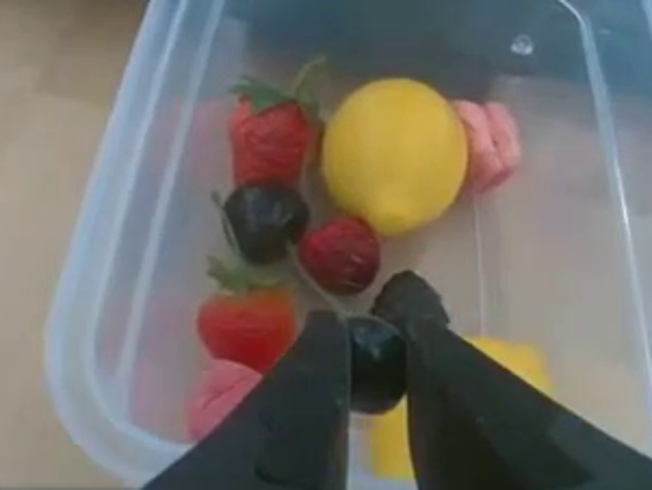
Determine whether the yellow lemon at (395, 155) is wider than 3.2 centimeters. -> yep
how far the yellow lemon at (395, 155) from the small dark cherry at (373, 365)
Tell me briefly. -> Somewhere around 10.7 centimeters.
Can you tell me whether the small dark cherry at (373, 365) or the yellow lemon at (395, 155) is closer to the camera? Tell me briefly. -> Pretty sure it's the small dark cherry.
